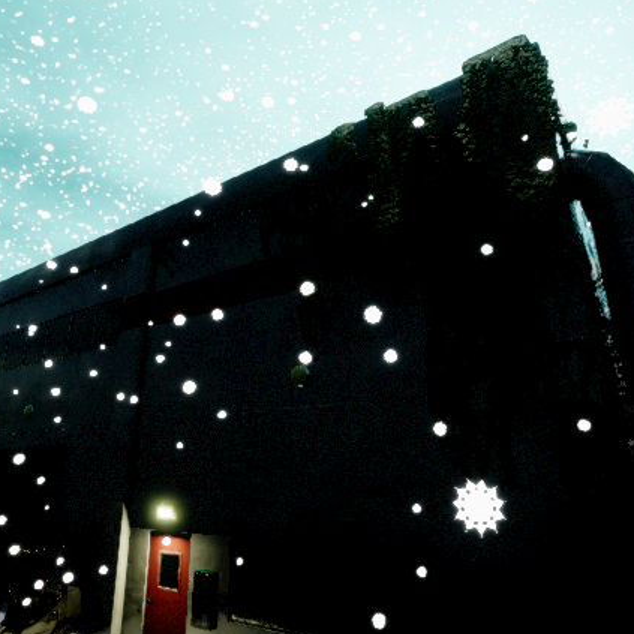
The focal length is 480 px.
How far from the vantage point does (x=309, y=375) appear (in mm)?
9965

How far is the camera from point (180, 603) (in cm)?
1109

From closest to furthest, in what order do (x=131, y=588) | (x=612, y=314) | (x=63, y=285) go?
(x=612, y=314)
(x=131, y=588)
(x=63, y=285)

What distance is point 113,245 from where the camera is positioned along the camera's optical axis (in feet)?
50.7

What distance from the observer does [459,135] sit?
8.62 m

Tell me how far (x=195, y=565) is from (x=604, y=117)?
11.7 meters

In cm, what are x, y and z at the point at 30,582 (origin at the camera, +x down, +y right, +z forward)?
(766, -834, 1524)

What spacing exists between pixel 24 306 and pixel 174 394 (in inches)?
395

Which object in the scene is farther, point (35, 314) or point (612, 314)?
point (35, 314)

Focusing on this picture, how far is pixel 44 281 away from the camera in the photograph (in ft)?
58.4

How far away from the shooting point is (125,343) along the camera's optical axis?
1393 centimetres

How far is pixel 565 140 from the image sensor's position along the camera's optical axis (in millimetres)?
9320

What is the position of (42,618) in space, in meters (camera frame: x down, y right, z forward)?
(6.76, -6.19, 11.88)

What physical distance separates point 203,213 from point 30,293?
31.2 feet

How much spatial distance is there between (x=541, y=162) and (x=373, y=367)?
627cm

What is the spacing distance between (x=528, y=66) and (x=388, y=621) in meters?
9.79

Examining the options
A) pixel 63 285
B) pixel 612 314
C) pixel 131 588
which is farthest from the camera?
pixel 63 285

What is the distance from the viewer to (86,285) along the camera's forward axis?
53.7ft

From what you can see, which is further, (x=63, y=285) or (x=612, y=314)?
(x=63, y=285)

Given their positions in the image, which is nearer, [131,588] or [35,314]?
[131,588]

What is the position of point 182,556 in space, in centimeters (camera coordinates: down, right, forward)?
(526, -296, 1134)

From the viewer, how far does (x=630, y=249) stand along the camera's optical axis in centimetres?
776

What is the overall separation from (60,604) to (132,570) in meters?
1.80
